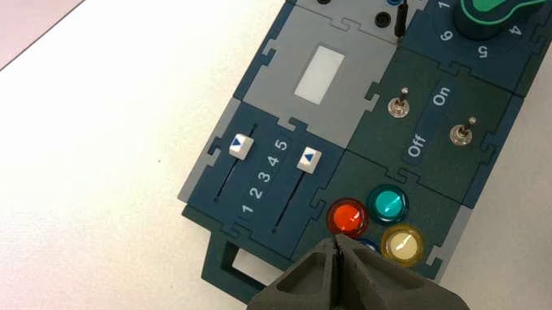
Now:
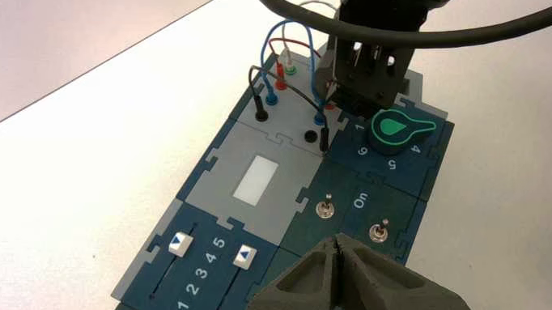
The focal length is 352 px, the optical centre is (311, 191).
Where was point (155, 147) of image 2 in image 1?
[208, 45]
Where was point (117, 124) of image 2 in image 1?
[166, 20]
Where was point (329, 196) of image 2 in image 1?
[404, 91]
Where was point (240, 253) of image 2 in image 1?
[304, 156]
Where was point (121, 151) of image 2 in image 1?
[173, 51]
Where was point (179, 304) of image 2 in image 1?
[243, 208]
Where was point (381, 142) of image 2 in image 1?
[473, 22]
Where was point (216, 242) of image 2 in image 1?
[278, 144]
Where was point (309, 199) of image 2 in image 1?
[380, 96]
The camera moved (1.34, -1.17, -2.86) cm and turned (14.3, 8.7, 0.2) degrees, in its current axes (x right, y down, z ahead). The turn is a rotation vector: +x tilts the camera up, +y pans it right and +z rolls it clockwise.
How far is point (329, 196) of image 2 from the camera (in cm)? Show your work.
Match in image 1: (404, 91)
Lens distortion: small
Without the rotation = (404, 91) rotated by (-14.3, -8.7, -0.2) degrees = (346, 183)
Disparity in x = 346 − 329 = 17 px
Pixels from centre = 346 − 311 = 35 px
Depth = (focal length × move right − pixels from centre × move ahead) / disparity = (352 × 1.34 − 35 × (-2.86)) / 17 = (471.68 − (-100.1)) / 17 = 571.78 / 17 = 33.6 cm
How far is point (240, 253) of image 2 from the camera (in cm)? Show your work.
Match in image 1: (304, 156)
Lens distortion: small
Without the rotation = (304, 156) rotated by (-14.3, -8.7, -0.2) degrees = (249, 245)
Disparity in x = 249 − 240 = 9 px, too small to triangulate
Depth ≈ 29.7 cm
